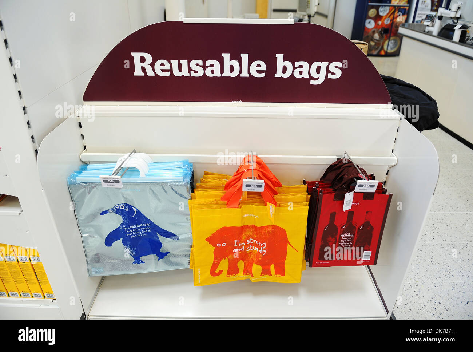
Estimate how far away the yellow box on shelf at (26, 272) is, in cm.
164.0
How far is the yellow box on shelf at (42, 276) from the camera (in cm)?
163.7
